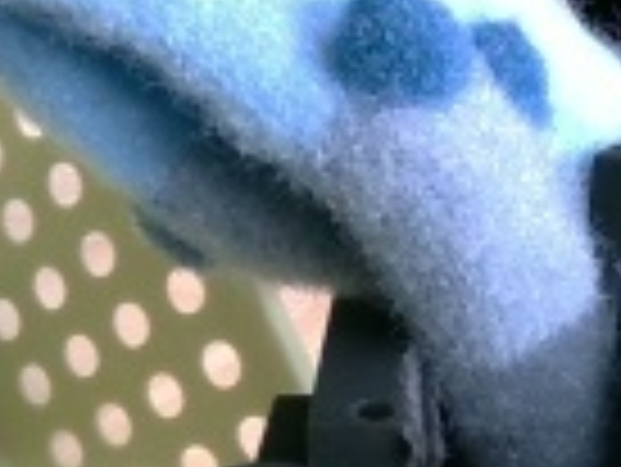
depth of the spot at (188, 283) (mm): 185
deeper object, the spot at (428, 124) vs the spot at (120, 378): spot at (120, 378)
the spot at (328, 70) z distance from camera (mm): 79
